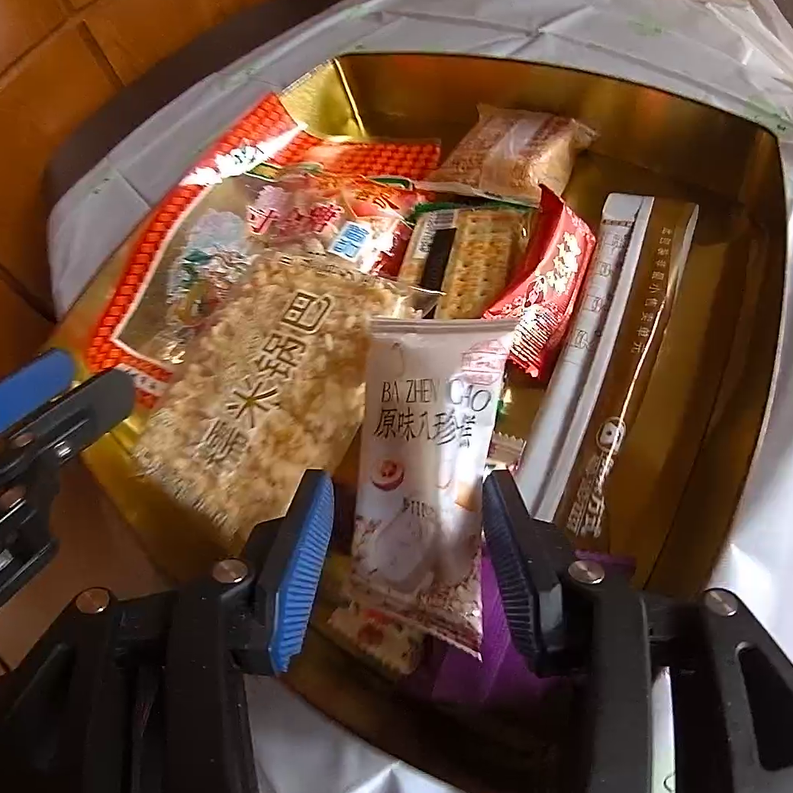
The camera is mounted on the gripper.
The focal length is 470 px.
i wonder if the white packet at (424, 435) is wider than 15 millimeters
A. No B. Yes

B

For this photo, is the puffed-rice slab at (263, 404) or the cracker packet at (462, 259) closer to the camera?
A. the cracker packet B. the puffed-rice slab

B

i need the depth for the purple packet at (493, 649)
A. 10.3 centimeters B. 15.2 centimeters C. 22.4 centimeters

A

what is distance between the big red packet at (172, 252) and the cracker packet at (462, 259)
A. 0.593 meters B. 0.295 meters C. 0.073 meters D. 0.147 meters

D

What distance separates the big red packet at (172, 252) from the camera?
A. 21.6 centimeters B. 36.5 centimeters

A

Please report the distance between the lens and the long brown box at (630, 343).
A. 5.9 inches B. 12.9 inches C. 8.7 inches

A

